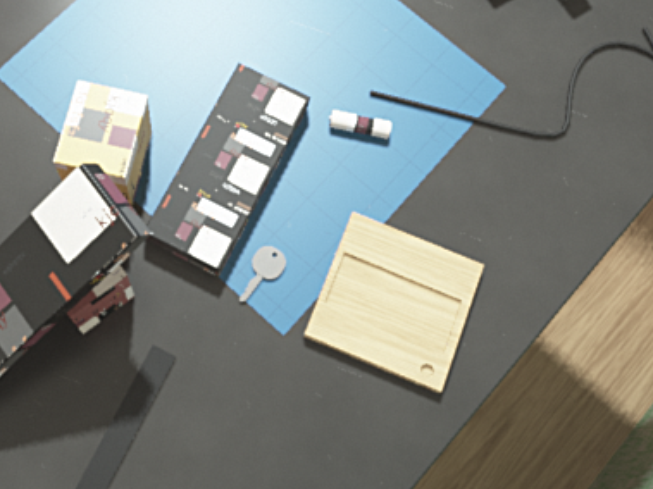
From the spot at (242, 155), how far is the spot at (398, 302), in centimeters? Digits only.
17

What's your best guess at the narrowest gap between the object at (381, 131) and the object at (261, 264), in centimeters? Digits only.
11

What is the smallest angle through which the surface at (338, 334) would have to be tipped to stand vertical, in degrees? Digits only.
89

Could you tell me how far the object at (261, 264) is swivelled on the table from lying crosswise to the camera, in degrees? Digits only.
55

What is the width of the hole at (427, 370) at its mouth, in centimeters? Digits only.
1

